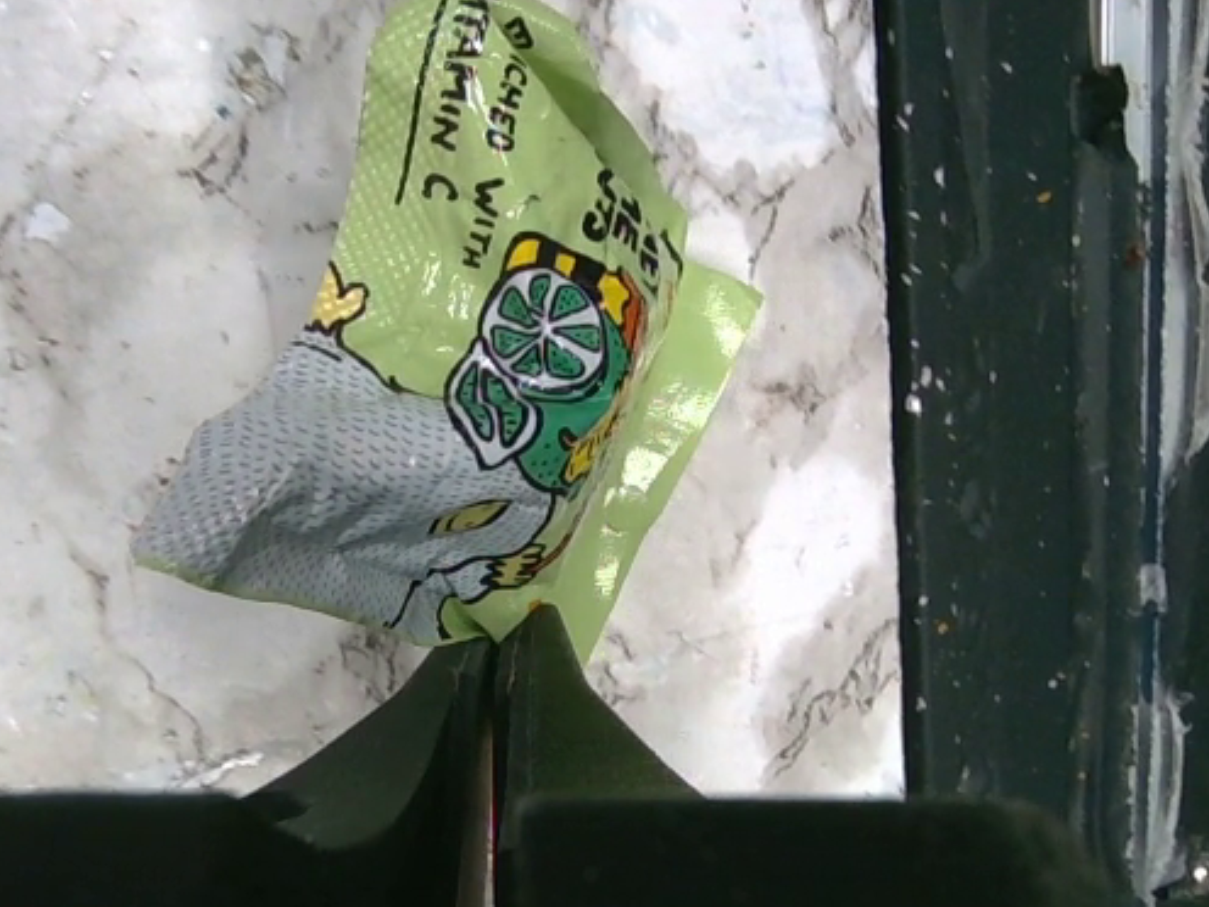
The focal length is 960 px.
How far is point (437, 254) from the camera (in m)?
0.108
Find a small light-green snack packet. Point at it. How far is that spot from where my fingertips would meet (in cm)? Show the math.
Where the fingertips would meet: pixel (503, 627), depth ≈ 14.9 cm
Small light-green snack packet: pixel (461, 447), depth ≈ 10.7 cm
Forward = object depth - fingertip depth = 10.7 - 14.9 = -4.2 cm
Right of the fingertips ≈ -0.3 cm
Down from the fingertips ≈ -2.5 cm
Straight-line distance = √(forward² + right² + down²) = √((-4.2)² + (-0.3)² + (-2.5)²) = 4.9 cm
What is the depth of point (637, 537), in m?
0.164
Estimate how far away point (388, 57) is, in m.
0.104
